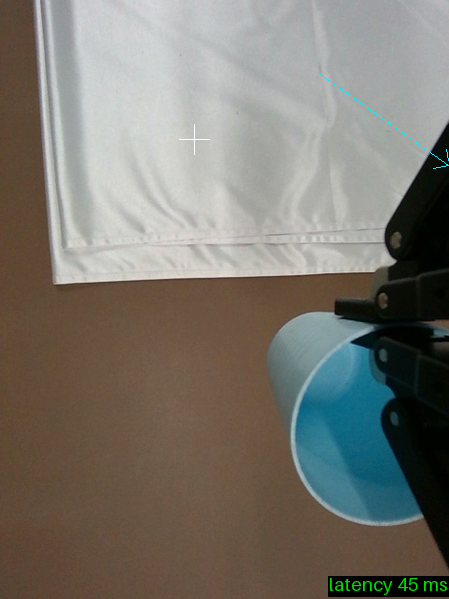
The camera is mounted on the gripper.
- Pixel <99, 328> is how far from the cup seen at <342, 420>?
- 347 mm.
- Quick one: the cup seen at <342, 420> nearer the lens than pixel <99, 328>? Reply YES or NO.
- YES.
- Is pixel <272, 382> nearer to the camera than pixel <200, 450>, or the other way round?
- Pixel <272, 382>.
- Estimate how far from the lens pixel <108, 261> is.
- 458 mm.
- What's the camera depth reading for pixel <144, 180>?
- 461 mm.
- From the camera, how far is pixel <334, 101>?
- 490 mm.
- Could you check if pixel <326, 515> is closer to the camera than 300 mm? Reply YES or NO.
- NO.
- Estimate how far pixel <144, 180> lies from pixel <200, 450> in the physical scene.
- 360 mm.
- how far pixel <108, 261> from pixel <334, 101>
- 371 mm.
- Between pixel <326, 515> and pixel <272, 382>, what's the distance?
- 414 mm.
